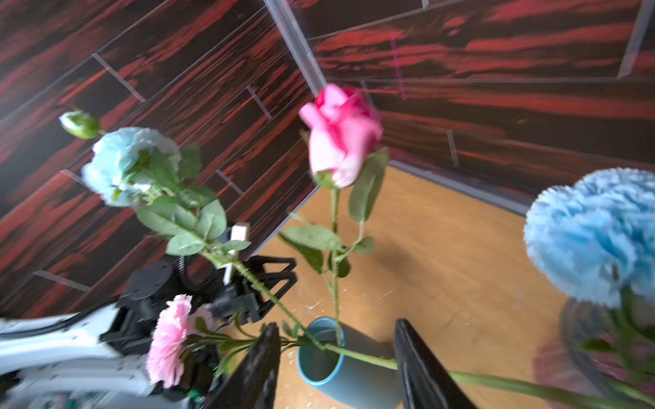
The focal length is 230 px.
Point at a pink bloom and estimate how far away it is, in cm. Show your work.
Position in the image: (342, 120)
Opposite edges: (301, 109), (369, 152)
Size in the image = sqrt((369 - 301)^2 + (152 - 109)^2) = 80 px
Actual size: about 4.8 cm
Depth = focal length * actual size / size in the image = 230 * 4.8 / 80 = 13.8 cm
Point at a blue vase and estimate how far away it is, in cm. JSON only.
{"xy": [360, 384], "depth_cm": 29.3}
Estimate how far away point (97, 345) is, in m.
0.348
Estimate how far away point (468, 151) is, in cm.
49.4
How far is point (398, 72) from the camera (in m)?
0.486
